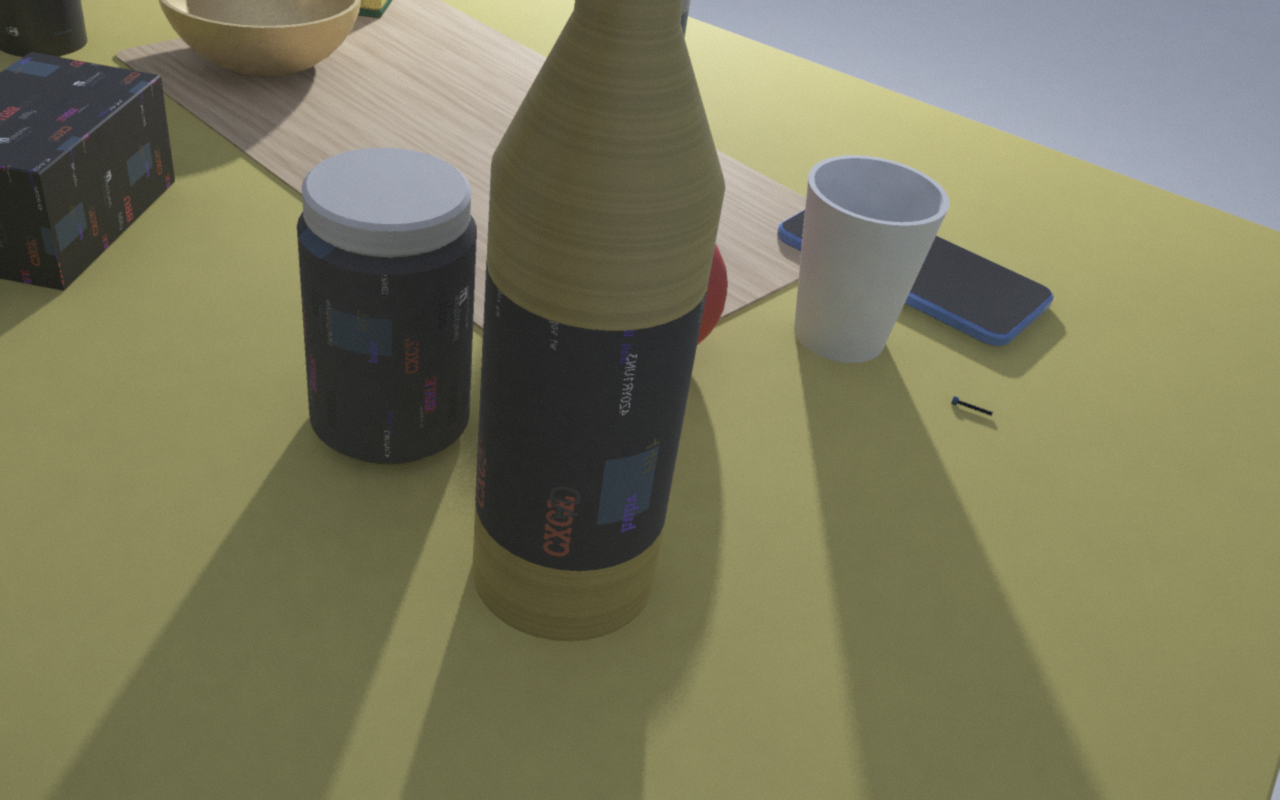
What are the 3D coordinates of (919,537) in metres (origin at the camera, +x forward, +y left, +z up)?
(0.542, -0.127, -0.062)

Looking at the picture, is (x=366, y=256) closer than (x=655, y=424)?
No

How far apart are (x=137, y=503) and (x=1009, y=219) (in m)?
0.57

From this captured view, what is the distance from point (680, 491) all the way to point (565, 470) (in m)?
0.14

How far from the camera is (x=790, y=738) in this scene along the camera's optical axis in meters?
0.45

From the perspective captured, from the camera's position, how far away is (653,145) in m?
0.35

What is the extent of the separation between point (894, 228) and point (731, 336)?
0.369ft

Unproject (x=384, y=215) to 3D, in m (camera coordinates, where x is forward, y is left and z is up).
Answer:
(0.466, 0.100, 0.072)

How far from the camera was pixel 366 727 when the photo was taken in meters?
0.43

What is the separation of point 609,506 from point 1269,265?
0.57m

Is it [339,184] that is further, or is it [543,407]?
[339,184]

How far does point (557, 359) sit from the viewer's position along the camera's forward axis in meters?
0.39

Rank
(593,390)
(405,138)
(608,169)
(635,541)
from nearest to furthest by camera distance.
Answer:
(608,169) < (593,390) < (635,541) < (405,138)

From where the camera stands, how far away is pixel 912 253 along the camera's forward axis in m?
0.60

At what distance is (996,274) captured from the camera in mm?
718

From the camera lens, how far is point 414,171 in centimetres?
49.6

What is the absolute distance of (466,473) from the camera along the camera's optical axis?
1.772 feet
